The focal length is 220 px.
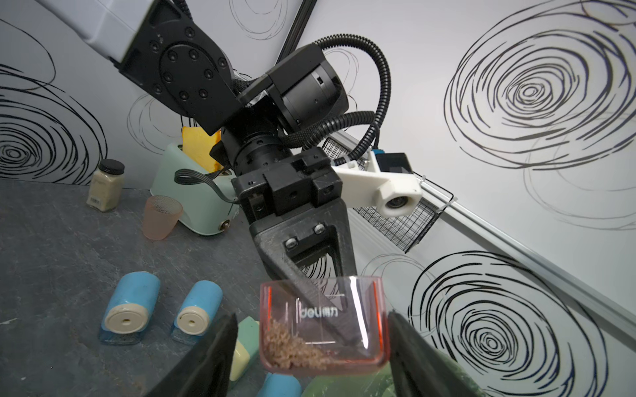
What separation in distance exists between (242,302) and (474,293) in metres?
0.519

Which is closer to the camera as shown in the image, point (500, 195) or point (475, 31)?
point (500, 195)

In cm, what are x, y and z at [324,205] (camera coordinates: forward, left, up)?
(15.4, -0.9, -0.5)

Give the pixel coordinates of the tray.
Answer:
[323,330]

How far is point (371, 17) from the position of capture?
0.639m

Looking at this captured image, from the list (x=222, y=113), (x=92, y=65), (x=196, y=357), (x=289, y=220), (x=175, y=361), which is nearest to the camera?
(x=196, y=357)

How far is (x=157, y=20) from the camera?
5.83 inches

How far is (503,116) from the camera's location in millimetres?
469

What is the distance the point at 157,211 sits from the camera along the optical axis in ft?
1.610

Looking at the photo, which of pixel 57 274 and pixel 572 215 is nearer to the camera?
pixel 57 274

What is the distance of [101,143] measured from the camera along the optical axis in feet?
1.906

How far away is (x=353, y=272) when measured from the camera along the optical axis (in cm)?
14.2

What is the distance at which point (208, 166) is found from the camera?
59.1 centimetres

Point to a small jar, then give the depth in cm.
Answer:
(104, 185), 48.3 cm

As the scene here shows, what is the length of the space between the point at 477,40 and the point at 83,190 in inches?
38.05

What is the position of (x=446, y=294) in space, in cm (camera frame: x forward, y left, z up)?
(51.8, -31.5, -21.2)

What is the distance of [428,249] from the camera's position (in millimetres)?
540

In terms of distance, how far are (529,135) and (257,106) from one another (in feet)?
1.786

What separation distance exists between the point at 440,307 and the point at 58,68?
0.973 meters
